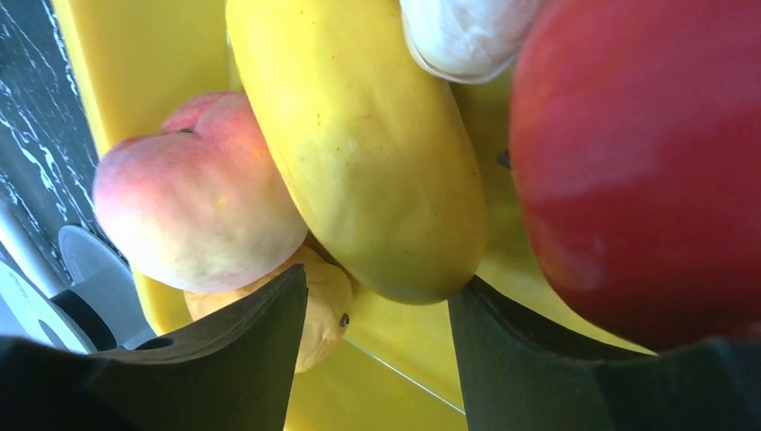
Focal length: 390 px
Say how far the tool tip is from the long yellow fruit at column 373, row 154. (in cm) The straight-line distance between the gripper tips and the long yellow fruit at column 373, row 154 is 6.4 centimeters.
How far should the hand move laterally to line up with the smooth yellow fruit at column 328, row 303? (in cm) The left-right offset of the smooth yellow fruit at column 328, row 303 with respect to the end effector is 2.1 centimeters to the left.
